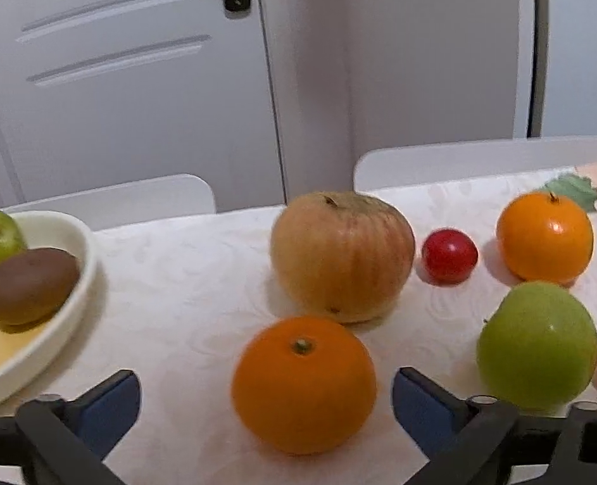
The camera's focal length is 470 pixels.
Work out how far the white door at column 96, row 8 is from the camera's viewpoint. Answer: 977 millimeters
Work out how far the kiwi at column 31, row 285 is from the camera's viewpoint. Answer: 237 millimeters
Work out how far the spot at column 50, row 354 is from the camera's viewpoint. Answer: 215 millimeters
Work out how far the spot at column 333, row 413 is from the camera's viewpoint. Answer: 165 millimeters
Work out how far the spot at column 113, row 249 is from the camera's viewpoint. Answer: 323 millimeters
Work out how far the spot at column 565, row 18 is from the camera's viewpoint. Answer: 360 millimeters
